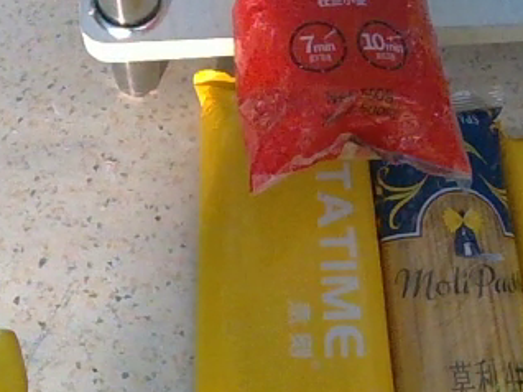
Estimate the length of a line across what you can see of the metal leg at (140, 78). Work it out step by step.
Real size ≈ 2.2 cm
Endpoints: (115, 80), (159, 78)
Size in pixels = √((159 - 115)² + (80 - 78)²) = 44 px
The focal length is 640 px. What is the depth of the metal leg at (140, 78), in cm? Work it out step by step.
Depth = focal length × real size / size in pixels = 640 × 2.2 / 44 = 32.0 cm
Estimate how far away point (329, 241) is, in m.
0.273
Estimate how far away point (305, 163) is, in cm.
23.9
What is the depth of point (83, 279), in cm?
28.4
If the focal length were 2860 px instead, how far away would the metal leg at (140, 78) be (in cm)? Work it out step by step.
Depth = focal length × real size / size in pixels = 2860 × 2.2 / 44 = 143.0 cm
